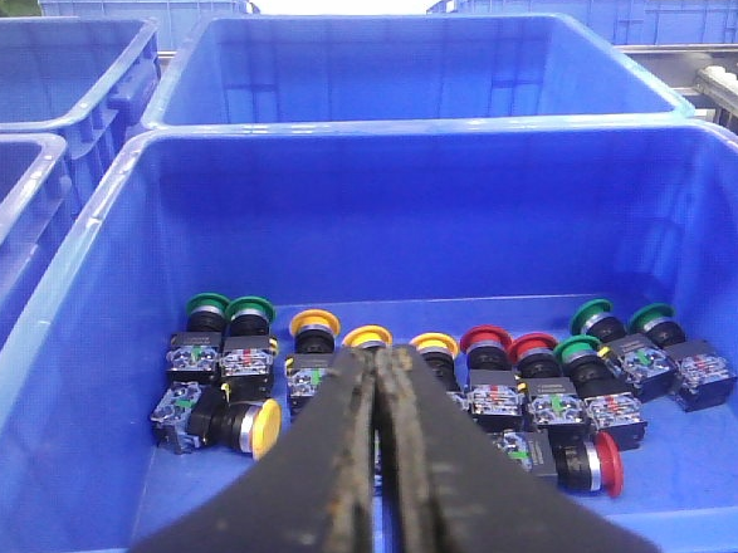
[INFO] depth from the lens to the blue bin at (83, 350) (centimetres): 31
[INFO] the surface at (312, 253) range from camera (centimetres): 49
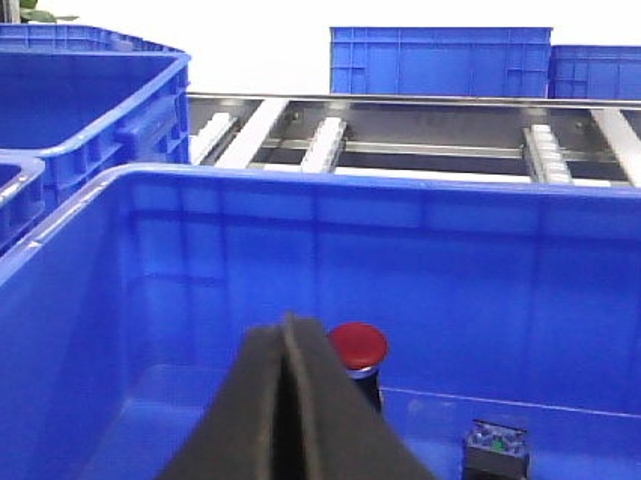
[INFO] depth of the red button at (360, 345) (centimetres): 44
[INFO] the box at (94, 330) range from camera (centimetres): 45
